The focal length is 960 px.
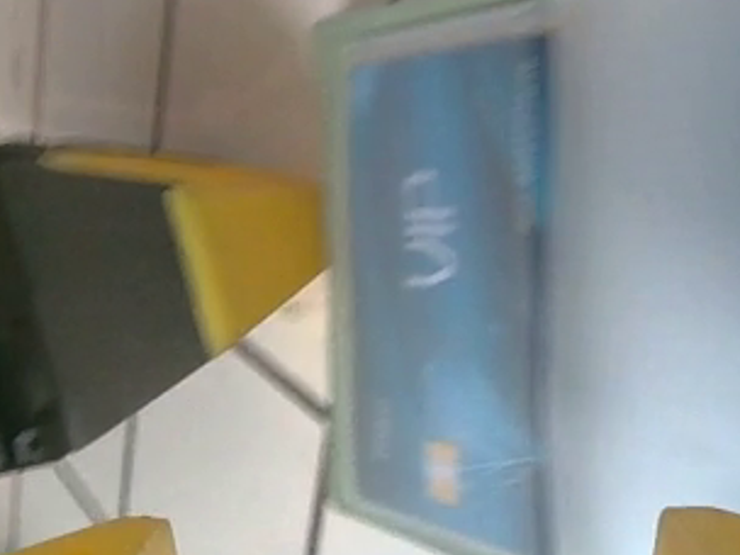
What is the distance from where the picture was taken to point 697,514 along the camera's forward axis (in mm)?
87

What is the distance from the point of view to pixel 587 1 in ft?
0.478

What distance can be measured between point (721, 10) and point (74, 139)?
25.3 centimetres

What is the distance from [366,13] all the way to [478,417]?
0.272 ft

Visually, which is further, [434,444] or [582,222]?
[434,444]

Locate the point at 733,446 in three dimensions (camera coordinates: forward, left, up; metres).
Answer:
(0.131, -0.050, -0.023)

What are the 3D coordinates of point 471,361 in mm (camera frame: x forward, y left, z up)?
(168, -18, -14)

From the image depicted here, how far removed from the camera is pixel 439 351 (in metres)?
0.172

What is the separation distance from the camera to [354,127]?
7.46 inches

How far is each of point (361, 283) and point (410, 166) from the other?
26mm

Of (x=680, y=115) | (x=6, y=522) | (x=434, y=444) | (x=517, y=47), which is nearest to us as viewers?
(x=680, y=115)

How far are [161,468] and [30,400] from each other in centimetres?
10.5

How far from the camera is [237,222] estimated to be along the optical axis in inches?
7.55

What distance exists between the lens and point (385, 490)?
185 mm

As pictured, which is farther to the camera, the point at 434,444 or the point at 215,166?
the point at 215,166

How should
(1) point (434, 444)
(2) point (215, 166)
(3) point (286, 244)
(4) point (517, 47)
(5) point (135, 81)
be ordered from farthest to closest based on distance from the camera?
(5) point (135, 81) → (2) point (215, 166) → (3) point (286, 244) → (1) point (434, 444) → (4) point (517, 47)

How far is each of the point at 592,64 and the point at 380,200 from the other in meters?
0.054

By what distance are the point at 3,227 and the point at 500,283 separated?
98mm

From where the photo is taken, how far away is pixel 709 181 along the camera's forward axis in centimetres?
12.9

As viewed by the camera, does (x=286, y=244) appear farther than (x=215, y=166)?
No

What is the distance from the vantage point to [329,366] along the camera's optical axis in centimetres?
22.2

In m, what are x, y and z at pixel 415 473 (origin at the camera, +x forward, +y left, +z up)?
(0.179, -0.008, -0.036)

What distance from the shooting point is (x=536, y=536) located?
6.40 inches
